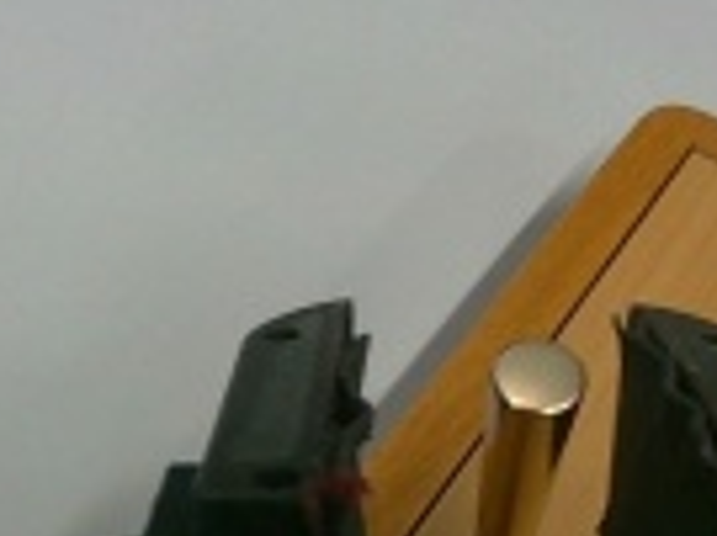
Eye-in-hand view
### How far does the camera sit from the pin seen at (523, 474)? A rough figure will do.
Approx. 91 mm.

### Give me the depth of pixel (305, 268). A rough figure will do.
Approx. 176 mm.

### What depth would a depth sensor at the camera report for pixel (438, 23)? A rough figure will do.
Approx. 213 mm.

